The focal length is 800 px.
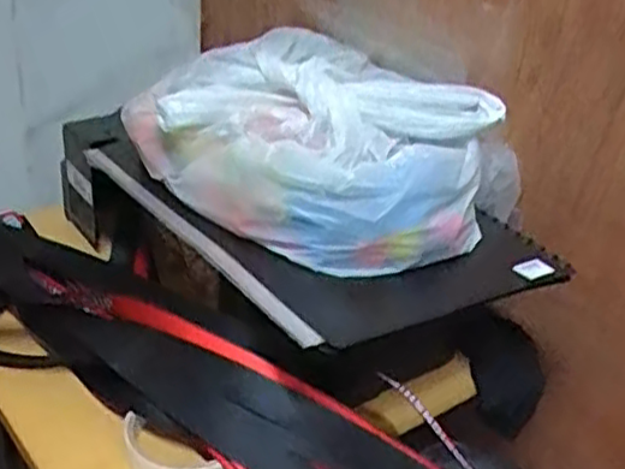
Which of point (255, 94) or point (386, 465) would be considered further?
point (255, 94)

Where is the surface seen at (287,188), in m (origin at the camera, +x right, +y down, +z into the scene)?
(-0.017, -0.032, 0.550)

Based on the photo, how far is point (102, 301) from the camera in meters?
0.60

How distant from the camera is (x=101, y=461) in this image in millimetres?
549

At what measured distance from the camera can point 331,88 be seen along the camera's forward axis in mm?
609

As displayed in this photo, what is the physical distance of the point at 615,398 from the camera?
69.8 centimetres

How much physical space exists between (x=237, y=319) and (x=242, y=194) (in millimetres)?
94

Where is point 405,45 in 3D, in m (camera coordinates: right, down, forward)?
(0.086, -0.175, 0.744)

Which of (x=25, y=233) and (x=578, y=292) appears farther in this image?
(x=25, y=233)

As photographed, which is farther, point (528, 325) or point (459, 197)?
point (528, 325)

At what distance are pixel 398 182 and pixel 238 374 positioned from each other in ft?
0.57

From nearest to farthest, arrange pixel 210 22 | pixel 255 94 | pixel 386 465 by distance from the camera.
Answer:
1. pixel 386 465
2. pixel 255 94
3. pixel 210 22

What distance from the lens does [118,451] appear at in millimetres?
551

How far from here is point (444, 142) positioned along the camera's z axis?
60.8 cm

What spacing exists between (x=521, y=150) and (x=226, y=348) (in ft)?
1.04

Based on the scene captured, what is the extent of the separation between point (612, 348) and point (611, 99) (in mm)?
210

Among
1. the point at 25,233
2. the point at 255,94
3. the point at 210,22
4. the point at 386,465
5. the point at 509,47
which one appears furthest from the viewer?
the point at 210,22

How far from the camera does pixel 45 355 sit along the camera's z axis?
626 mm

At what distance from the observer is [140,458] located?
0.54 metres

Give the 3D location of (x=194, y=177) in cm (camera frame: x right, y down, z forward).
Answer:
(-9.1, -4.4, 61.5)

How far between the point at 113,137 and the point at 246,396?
1.095 ft

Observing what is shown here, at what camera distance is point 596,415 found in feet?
2.36

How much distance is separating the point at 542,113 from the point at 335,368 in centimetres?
27.8
